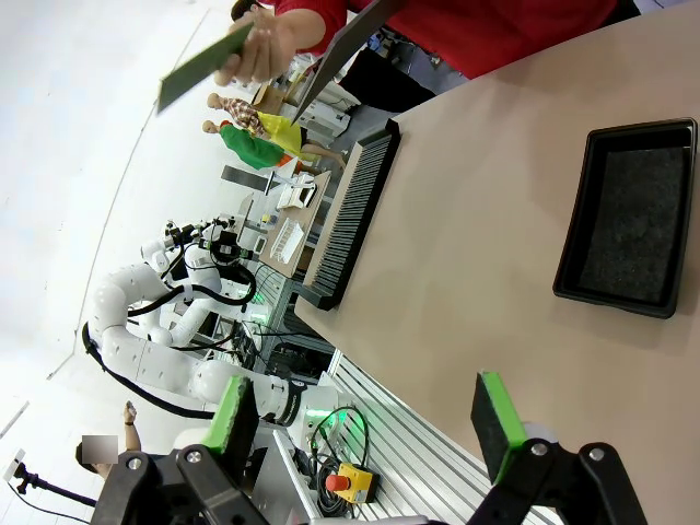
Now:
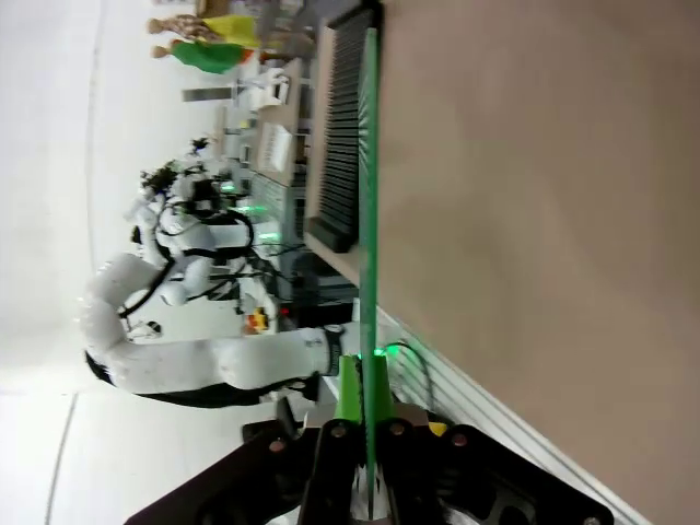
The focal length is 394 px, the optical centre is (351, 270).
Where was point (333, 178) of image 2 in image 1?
[330, 256]
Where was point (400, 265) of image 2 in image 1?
[365, 320]
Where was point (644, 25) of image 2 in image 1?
[546, 153]
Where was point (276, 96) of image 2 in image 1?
[301, 199]
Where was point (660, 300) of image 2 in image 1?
[526, 316]
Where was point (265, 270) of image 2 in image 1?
[245, 349]
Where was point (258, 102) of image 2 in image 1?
[285, 200]
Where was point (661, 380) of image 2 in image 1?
[525, 369]
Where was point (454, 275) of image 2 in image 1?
[401, 322]
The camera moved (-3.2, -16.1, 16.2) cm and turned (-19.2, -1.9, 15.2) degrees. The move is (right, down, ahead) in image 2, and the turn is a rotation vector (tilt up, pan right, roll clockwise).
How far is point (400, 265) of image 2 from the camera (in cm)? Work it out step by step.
In image 1: (365, 320)
Lens distortion: small
Corrected for the turn = (365, 320) rotated by (19.2, 1.9, -15.2) degrees = (373, 181)
Parallax in y = 181 - 265 = -84 px
Pixels from centre = 181 - 270 = -89 px
Depth = (focal length * move down - pixels from centre * move ahead) / parallax = (394 * (-16.1) - (-89) * 16.2) / (-84) = (-6343.4 - (-1441.8)) / (-84) = -4901.6 / (-84) = 58.4 cm
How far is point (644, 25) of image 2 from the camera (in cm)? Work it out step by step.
In image 1: (546, 153)
Lens distortion: too large to triangulate
Depth ≈ 20.4 cm
